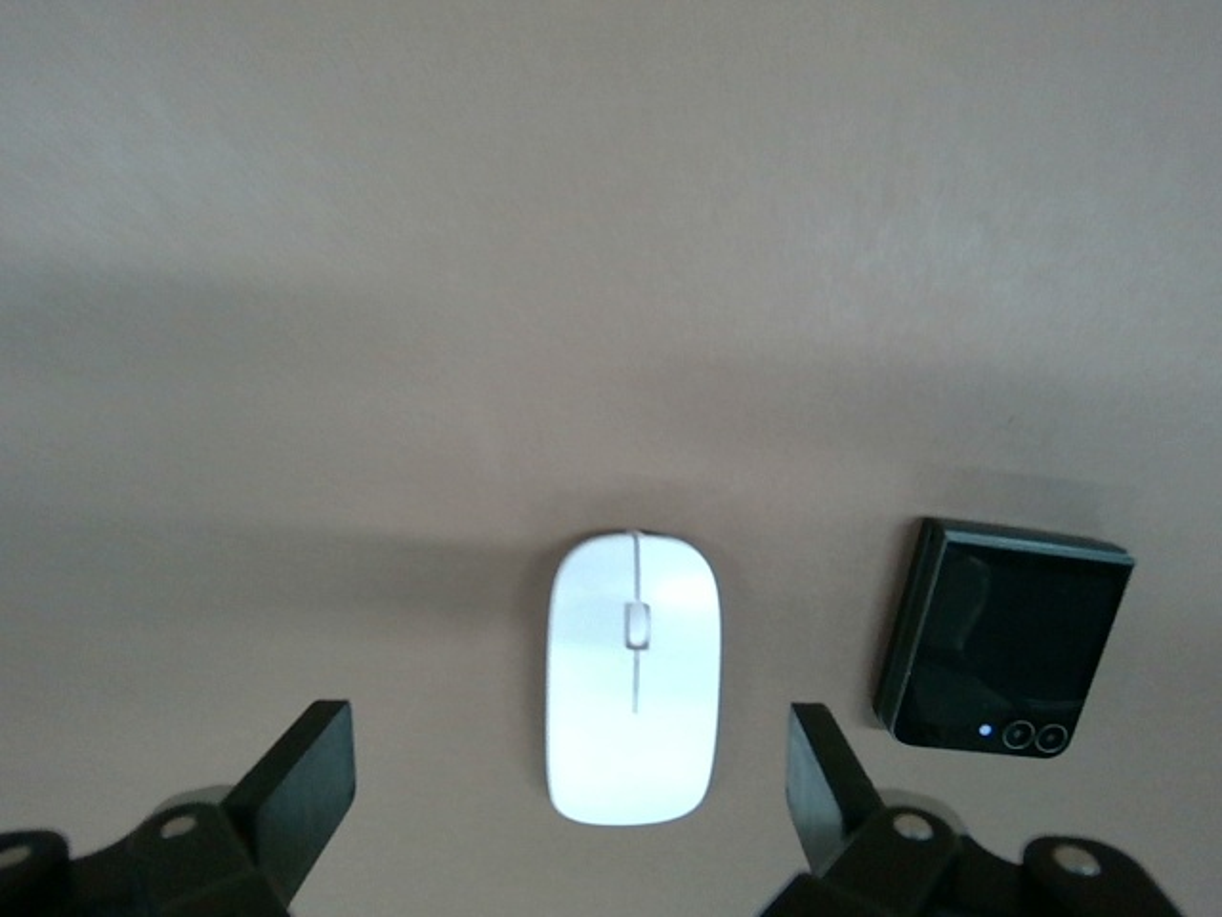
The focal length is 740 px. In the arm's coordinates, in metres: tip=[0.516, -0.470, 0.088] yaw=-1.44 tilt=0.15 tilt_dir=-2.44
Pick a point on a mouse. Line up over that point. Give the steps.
Mouse: at (634, 677)
Spot straight below the gripper: (566, 610)
Error right in the image ≈ 0.021 m
Error up in the image ≈ -0.023 m
Image right, in the arm's axes = (cos(yaw), sin(yaw)) = (cos(-1.44), sin(-1.44)) = (0.130, -0.991)
Image up, in the arm's axes = (-sin(yaw), cos(yaw)) = (0.991, 0.130)
Move = error right × image right + error up × image up = 0.021 × (0.130, -0.991) + (-0.023) × (0.991, 0.130) = (-0.020, -0.024) m
Target = tip + move = (0.516, -0.470) + (-0.020, -0.024) = (0.496, -0.494) m
Length of the move = √((-0.020)² + (-0.024)²) = 0.031 m
Lined up already (within 0.02 m)? 0.031 ≥ 0.02, so no
